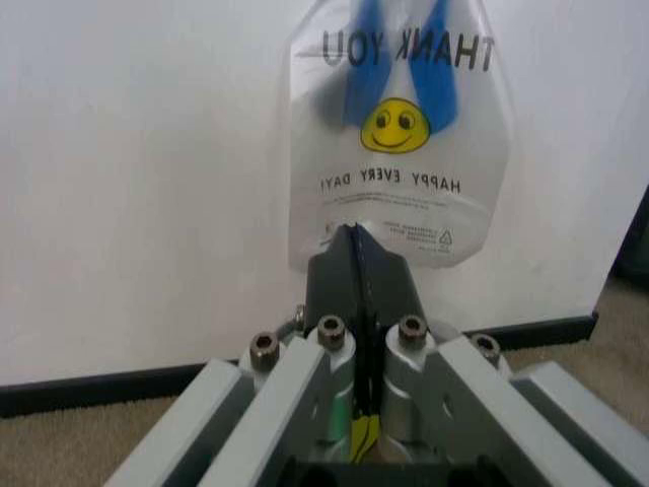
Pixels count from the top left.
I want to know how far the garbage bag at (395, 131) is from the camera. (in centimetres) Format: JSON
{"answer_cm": 47.4}
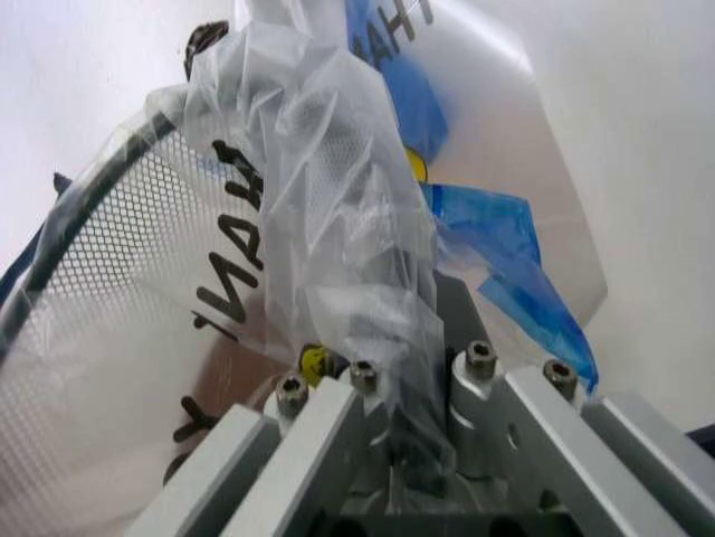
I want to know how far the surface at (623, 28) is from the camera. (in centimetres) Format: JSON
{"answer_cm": 28.1}
